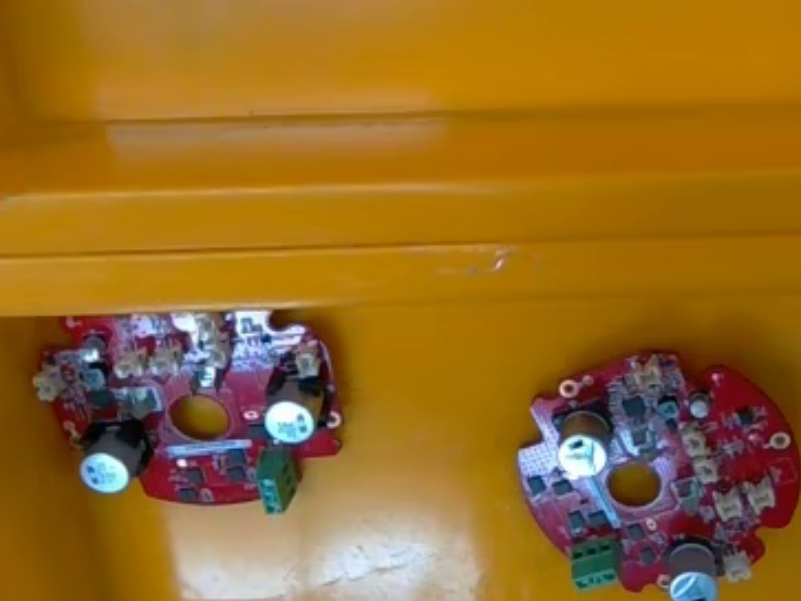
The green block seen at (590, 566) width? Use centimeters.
1.6 cm.
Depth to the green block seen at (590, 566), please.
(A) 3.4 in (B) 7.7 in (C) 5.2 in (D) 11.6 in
(D)
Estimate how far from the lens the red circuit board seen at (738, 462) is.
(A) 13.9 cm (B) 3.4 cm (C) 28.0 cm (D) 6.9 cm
(C)
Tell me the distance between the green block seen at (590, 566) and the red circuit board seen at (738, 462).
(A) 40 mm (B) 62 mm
(B)
